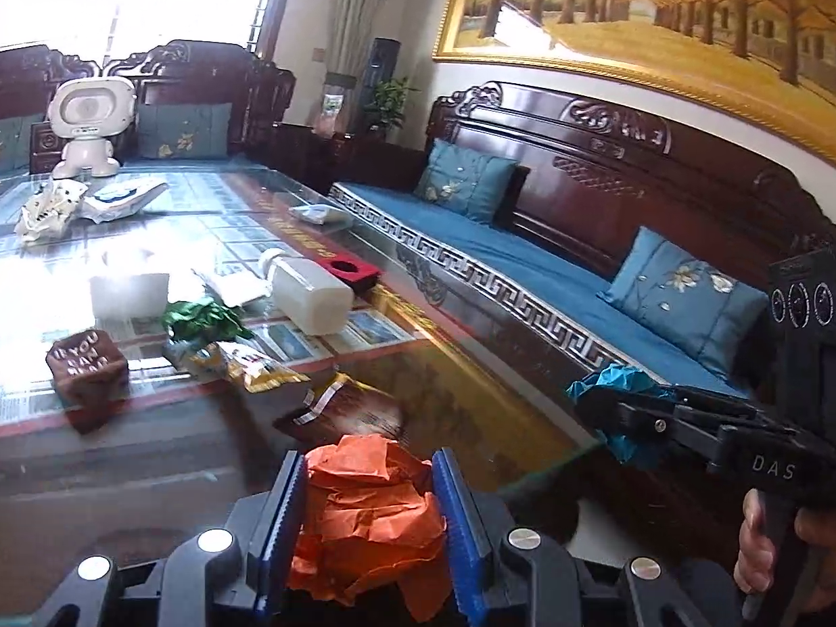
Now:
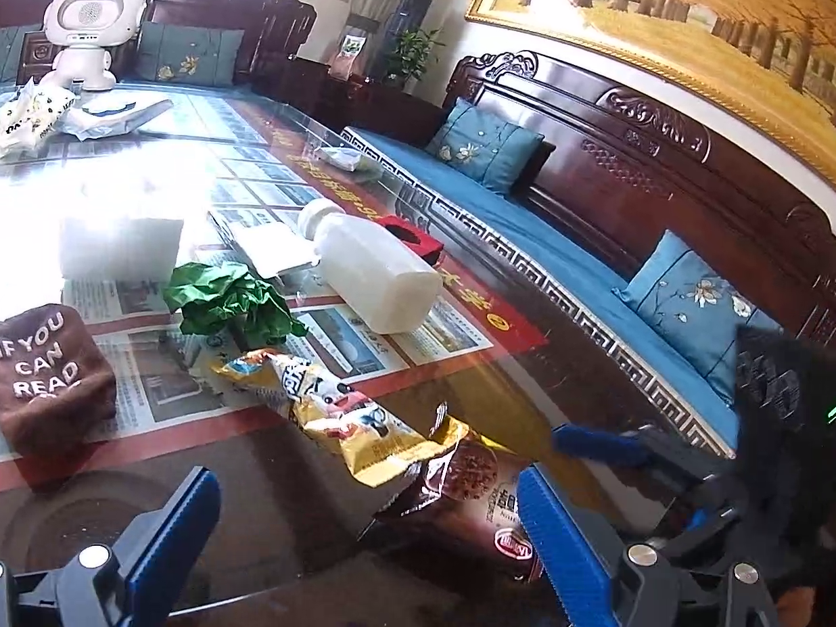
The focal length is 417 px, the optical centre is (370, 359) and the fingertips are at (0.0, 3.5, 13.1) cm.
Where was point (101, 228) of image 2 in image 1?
[116, 282]
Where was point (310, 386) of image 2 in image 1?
[240, 358]
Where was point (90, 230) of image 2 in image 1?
[109, 284]
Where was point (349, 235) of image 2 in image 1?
[285, 270]
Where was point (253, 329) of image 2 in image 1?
[215, 335]
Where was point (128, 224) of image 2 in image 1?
[134, 278]
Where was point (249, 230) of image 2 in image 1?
[223, 278]
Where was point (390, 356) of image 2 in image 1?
[320, 350]
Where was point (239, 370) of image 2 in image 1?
[203, 356]
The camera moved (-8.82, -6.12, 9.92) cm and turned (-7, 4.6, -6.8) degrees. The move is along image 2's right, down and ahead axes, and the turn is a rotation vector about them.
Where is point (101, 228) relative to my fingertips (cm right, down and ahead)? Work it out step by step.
In image 1: (116, 282)
Lens distortion: large, but it has little effect on this depth
Corrected for the turn = (116, 282) rotated by (7, -4.6, 6.8) degrees = (72, 187)
Disparity in y = 187 - 228 = -41 px
Pixels from centre = 187 - 359 = -172 px
Depth = (focal length * move down - pixels from centre * move ahead) / disparity = (417 * (-6.12) - (-172) * 9.92) / (-41) = (-2552.04 - (-1706.24)) / (-41) = -845.8 / (-41) = 20.6 cm
Right of the camera ~ -16.4 cm
Down from the camera ~ -7.9 cm
Offset = (right, down, depth) - fingertips = (-16.4, -7.9, 20.6) - (0.0, 3.5, 13.1) = (-16.4, -11.4, 7.5) cm
Between the fingers? no
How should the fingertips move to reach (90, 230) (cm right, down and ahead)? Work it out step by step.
In image 1: (109, 284)
Lens distortion: large, but it has little effect on this depth
Corrected for the turn = (109, 284) rotated by (7, -4.6, 6.8) degrees = (64, 188)
Disparity in y = 188 - 230 = -42 px
Pixels from centre = 188 - 359 = -171 px
Depth = (focal length * move down - pixels from centre * move ahead) / disparity = (417 * (-6.12) - (-171) * 9.92) / (-42) = (-2552.04 - (-1696.32)) / (-42) = -855.72 / (-42) = 20.4 cm
Right of the camera ~ -17.1 cm
Down from the camera ~ -7.9 cm
Offset = (right, down, depth) - fingertips = (-17.1, -7.9, 20.4) - (0.0, 3.5, 13.1) = (-17.1, -11.4, 7.3) cm
Between the fingers? no
